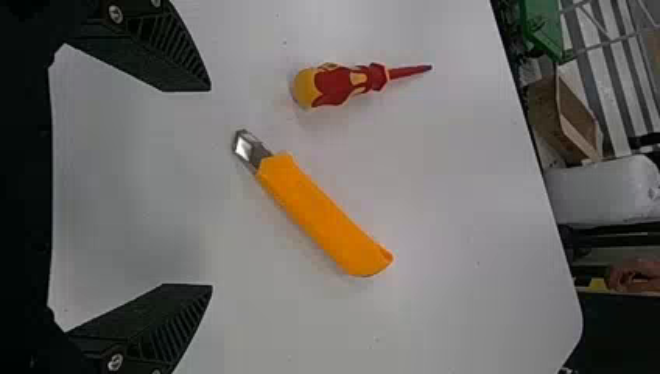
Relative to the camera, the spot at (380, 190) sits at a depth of 1.0 feet.
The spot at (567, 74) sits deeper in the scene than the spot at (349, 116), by 7.1 feet.
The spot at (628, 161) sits 6.2 feet from the camera.
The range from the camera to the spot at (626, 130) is 12.3 feet.
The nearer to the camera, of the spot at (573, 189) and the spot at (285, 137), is the spot at (285, 137).
